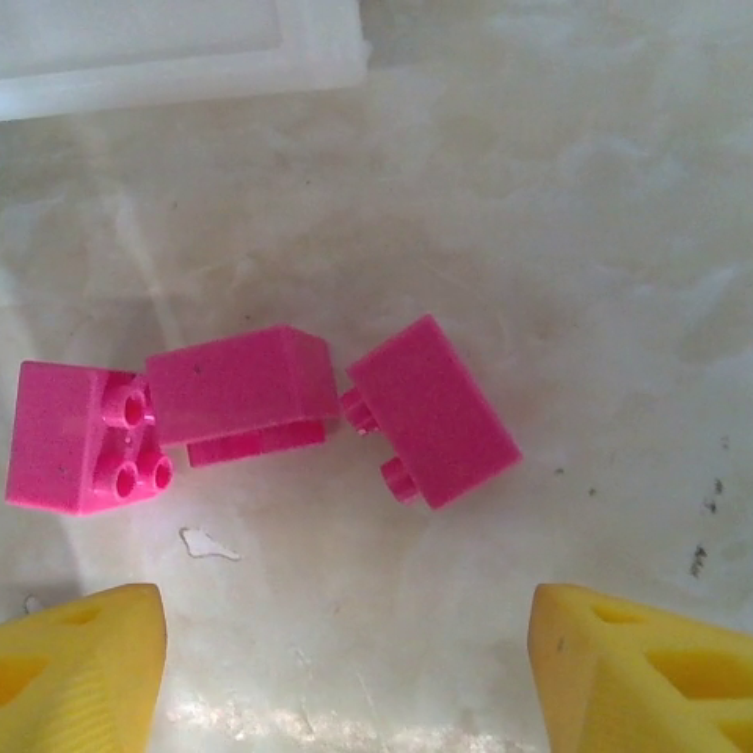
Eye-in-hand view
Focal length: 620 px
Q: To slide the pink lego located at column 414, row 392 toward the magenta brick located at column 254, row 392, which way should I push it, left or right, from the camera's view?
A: Left
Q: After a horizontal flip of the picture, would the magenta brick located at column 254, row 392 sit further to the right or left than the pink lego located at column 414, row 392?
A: Right
